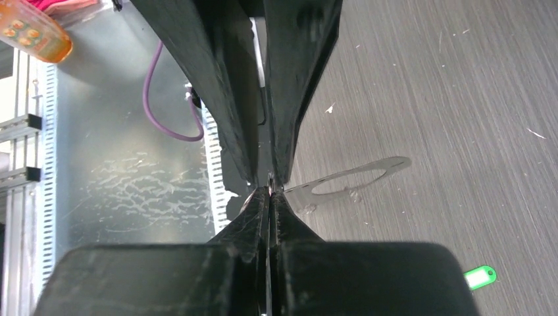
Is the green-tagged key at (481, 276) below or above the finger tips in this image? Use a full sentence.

In the image, the green-tagged key at (481, 276) is below the finger tips.

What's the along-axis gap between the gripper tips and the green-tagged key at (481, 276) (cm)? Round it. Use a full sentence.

Along the gripper's pointing direction, the green-tagged key at (481, 276) lies ahead of the fingertips by 4 centimetres.

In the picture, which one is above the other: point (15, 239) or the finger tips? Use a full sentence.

In the picture, the finger tips are above point (15, 239).

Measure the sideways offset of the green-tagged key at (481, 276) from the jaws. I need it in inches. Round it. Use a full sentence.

Laterally, the green-tagged key at (481, 276) lies away from the gripper tips by 11 inches to the right.

